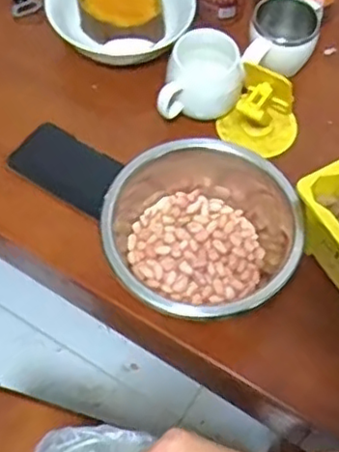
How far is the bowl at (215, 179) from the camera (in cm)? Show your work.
Edge pixels: (100, 228), (304, 228)
Physical span ≈ 21.3 cm
Span in pixels = 304 − 100 = 204 px
Focal length ≈ 650 px
Distance = focal length × physical span ÷ span in pixels = 650 × 21.3 ÷ 204 = 67.9 cm
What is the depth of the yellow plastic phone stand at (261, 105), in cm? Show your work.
Edge pixels: (282, 75), (247, 148)
Physical span ≈ 9.6 cm
Span in pixels = √((282 − 247)² + (148 − 75)²) = 81 px
Distance = focal length × physical span ÷ span in pixels = 650 × 9.6 ÷ 81 = 77.0 cm
